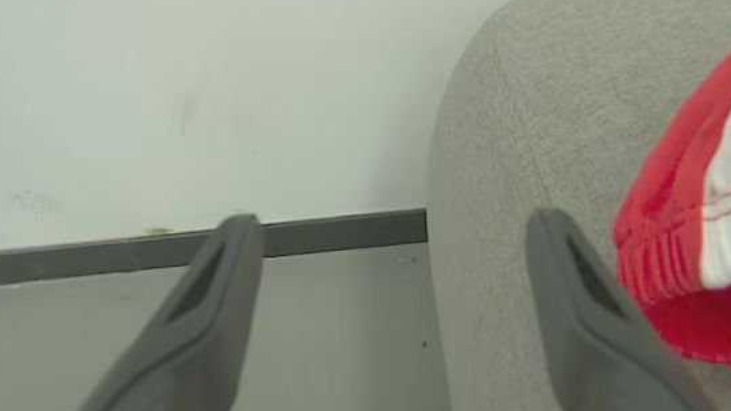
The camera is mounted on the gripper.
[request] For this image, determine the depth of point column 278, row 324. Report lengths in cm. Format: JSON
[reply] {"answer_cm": 63.0}
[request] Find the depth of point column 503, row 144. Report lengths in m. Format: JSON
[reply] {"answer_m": 0.302}
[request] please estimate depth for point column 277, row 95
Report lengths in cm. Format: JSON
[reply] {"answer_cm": 55.7}
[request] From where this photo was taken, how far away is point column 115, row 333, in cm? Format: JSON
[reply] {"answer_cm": 64.0}
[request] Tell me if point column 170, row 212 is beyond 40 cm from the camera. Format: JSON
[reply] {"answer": true}
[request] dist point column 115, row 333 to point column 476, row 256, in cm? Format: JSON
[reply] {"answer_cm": 45.5}
